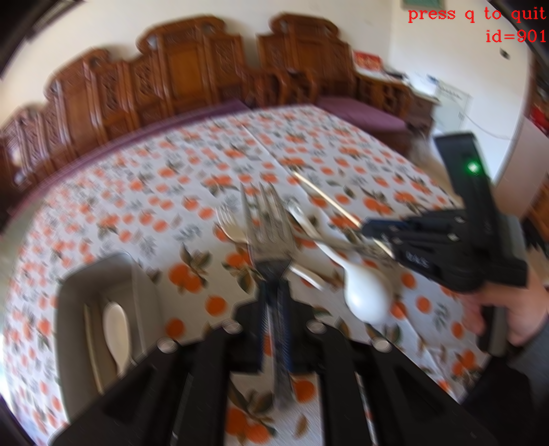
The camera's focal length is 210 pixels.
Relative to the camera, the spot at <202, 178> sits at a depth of 34.2 centimeters.
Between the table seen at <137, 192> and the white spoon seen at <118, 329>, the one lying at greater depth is the table.
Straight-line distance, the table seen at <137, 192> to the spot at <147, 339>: 29.9 centimeters.
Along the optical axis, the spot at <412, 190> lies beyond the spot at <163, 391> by 28.1 centimeters.
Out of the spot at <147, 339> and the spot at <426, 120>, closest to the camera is the spot at <147, 339>.
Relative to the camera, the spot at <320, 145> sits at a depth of 42.2 centimeters.
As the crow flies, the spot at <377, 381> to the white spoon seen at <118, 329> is 22.0 centimeters.
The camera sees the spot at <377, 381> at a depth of 5.1 centimeters.
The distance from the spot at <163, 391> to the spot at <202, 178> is 34.3 centimeters.
